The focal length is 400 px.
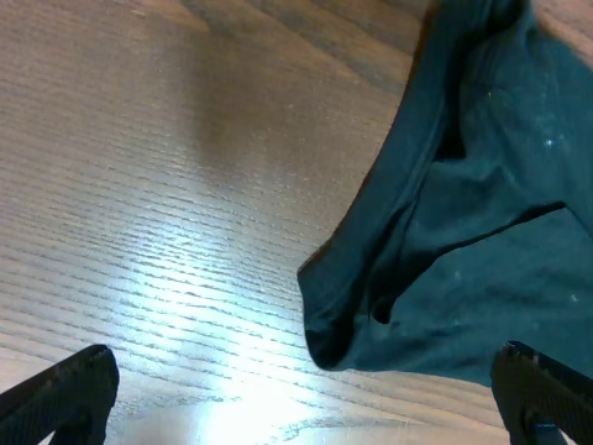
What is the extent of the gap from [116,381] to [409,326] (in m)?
0.170

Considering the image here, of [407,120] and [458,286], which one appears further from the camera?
[458,286]

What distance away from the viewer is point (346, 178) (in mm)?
206

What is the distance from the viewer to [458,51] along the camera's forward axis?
197 mm

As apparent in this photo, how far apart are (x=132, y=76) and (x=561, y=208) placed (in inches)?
9.29

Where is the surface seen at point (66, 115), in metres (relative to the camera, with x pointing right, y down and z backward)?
(-0.106, -0.049, -0.186)

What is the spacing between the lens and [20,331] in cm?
20.6

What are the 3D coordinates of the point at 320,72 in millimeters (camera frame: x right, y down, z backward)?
(12, -73, -193)

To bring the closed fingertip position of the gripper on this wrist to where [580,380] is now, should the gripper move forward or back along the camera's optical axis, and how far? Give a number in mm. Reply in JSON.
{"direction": "back", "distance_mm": 21}

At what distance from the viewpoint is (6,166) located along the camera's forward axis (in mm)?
188

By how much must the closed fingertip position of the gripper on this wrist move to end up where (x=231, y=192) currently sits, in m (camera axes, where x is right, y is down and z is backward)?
(-0.034, -0.049, -0.107)

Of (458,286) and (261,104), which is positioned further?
(458,286)

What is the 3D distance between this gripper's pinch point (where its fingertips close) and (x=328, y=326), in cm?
13.1

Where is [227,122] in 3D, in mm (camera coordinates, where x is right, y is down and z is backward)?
(-33, -48, -194)

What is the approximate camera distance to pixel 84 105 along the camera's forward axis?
186 mm

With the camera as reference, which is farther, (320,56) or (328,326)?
(328,326)

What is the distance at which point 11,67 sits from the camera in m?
0.180

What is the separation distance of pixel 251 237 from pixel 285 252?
20mm

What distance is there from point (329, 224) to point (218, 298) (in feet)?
0.232

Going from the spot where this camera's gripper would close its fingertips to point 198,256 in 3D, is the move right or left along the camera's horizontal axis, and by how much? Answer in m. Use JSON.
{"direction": "left", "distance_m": 0.052}

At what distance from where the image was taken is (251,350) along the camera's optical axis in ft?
0.727

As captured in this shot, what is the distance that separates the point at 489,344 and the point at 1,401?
241mm

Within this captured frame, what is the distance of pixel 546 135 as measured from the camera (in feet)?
0.692

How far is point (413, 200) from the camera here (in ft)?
0.696

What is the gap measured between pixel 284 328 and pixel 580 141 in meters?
0.192
